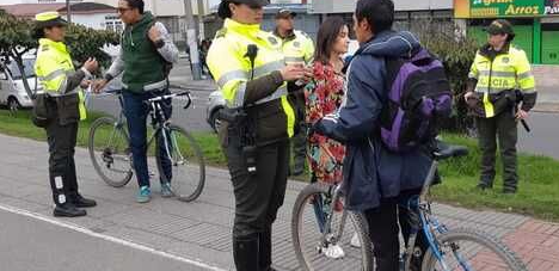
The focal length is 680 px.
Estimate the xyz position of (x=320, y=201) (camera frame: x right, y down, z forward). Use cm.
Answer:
(27, 42, 440)

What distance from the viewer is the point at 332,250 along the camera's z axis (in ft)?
14.5

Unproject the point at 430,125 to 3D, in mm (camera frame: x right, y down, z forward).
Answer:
(751, -47, 3339)

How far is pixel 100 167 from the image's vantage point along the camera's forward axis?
7.73 m

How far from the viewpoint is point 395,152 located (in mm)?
3428

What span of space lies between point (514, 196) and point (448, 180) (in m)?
1.30

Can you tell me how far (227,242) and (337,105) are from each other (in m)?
1.40

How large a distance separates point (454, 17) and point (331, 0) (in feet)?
20.5

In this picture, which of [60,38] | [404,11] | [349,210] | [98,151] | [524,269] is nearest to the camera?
[524,269]

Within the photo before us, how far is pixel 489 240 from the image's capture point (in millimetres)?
3170

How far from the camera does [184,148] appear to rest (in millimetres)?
6759

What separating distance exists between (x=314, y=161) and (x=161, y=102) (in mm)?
2173

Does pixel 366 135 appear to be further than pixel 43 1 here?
No

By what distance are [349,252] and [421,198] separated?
95 centimetres

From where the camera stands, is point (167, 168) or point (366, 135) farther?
point (167, 168)

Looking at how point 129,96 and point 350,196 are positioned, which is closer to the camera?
point 350,196

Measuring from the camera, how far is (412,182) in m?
3.48

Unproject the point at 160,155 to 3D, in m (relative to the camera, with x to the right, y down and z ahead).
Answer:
(-1.18, 0.20, 6.89)

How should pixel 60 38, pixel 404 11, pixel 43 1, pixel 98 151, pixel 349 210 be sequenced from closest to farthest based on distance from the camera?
pixel 349 210 → pixel 60 38 → pixel 98 151 → pixel 404 11 → pixel 43 1

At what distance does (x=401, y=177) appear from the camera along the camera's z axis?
11.3 ft

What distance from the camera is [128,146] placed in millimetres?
7145

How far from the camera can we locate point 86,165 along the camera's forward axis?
8636mm

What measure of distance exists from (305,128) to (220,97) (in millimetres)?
603
